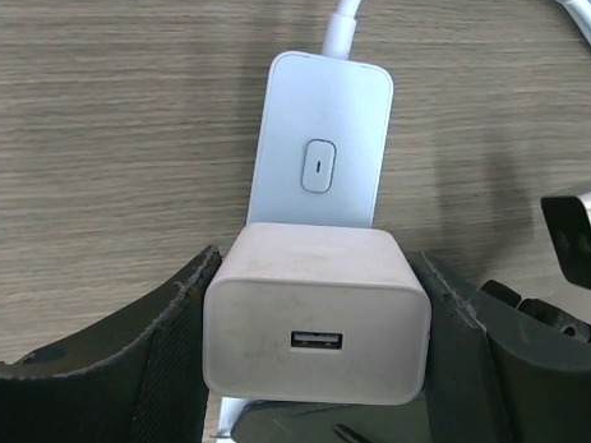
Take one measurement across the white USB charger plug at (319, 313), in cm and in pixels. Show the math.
Actual span ≈ 5.0 cm
Edge pixels: (206, 308), (429, 319)
Span in the image = sqrt((429 - 206)^2 + (319 - 308)^2) = 223 px
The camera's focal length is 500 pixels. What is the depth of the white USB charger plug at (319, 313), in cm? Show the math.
Distance from the camera = focal length * actual span / span in the image = 500 * 5.0 / 223 = 11.2 cm
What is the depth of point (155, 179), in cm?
22.0
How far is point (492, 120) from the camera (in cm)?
25.3
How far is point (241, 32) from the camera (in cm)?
22.2
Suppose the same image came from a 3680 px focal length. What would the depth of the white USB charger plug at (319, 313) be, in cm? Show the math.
Distance from the camera = focal length * actual span / span in the image = 3680 * 5.0 / 223 = 82.5 cm
